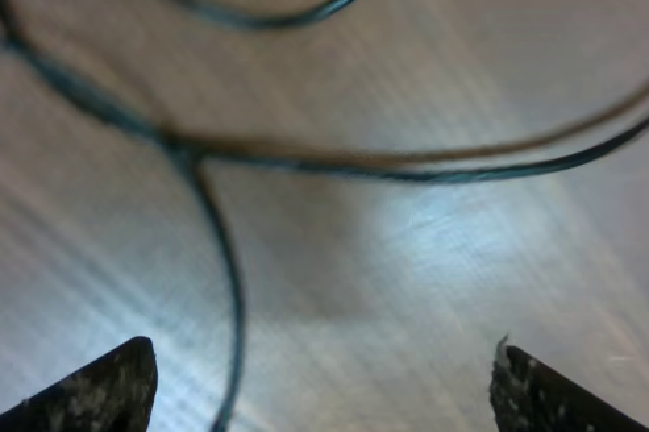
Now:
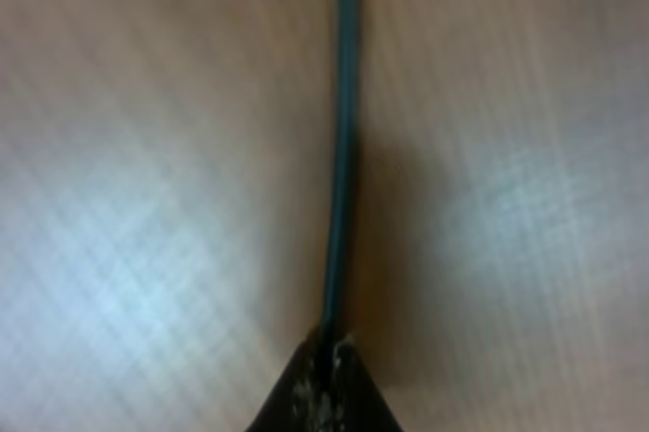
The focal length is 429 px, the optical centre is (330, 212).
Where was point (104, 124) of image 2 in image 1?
[86, 347]
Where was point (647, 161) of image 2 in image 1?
[331, 286]
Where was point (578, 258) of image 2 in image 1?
[322, 337]
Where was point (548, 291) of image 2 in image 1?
[316, 356]
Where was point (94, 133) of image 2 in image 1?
[83, 352]
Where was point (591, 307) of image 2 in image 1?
[340, 356]
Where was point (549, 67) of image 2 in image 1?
[270, 264]
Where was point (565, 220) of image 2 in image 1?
[307, 323]
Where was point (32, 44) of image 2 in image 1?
[46, 324]
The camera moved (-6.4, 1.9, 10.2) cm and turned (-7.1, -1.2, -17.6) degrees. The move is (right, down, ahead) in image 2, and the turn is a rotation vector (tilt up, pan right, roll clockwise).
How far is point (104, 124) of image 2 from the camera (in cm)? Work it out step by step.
In image 1: (86, 347)
Lens distortion: small
With the camera's turn undone = (86, 347) rotated by (7.1, 1.2, 17.6) degrees = (82, 215)
Parallax in y = 215 − 124 = 91 px
Pixels from centre = 215 − 212 = 3 px
Depth = (focal length × move down − pixels from centre × move ahead) ÷ parallax = (429 × 1.9 − 3 × 10.2) ÷ 91 = (815.1 − 30.6) ÷ 91 = 784.5 ÷ 91 = 8.6 cm
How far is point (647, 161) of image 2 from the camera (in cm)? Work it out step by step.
In image 1: (331, 286)
Lens distortion: small
With the camera's turn undone = (331, 286) rotated by (7.1, 1.2, 17.6) degrees = (326, 231)
Parallax in x = 326 − 647 = -321 px
Pixels from centre = 326 − 330 = -4 px
Depth = (focal length × move right − pixels from centre × move ahead) ÷ parallax = (429 × (-6.4) − (-4) × 10.2) ÷ (-321) = (-2745.6 − (-40.8)) ÷ (-321) = -2704.8 ÷ (-321) = 8.4 cm
